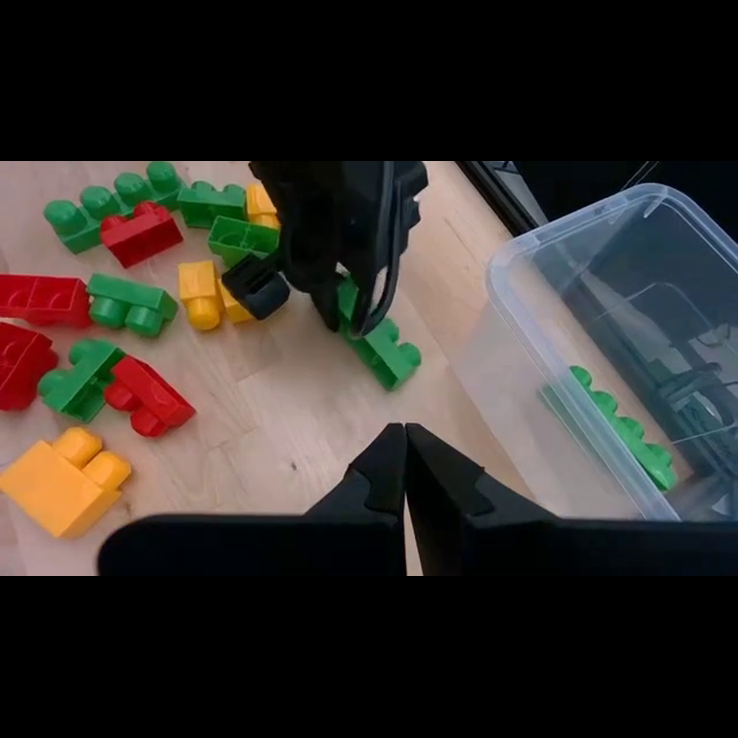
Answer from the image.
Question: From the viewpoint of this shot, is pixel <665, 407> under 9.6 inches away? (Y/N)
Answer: N

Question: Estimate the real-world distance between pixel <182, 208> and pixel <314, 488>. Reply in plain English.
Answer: Somewhere around 11.7 inches.

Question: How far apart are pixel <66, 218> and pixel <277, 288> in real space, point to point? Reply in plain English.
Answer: Best guess: 8.4 inches.

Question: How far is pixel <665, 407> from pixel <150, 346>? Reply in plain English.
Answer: About 19.0 inches apart.

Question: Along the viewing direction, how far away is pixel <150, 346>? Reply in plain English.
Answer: About 13.3 inches from the camera.

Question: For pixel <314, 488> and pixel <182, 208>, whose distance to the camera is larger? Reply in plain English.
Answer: Pixel <182, 208>, it's more distant.

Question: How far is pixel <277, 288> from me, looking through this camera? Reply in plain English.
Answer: About 11.8 inches from the camera.

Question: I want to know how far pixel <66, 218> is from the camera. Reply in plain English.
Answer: About 13.1 inches from the camera.

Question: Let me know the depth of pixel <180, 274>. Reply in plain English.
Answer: The camera is 13.0 inches from pixel <180, 274>.

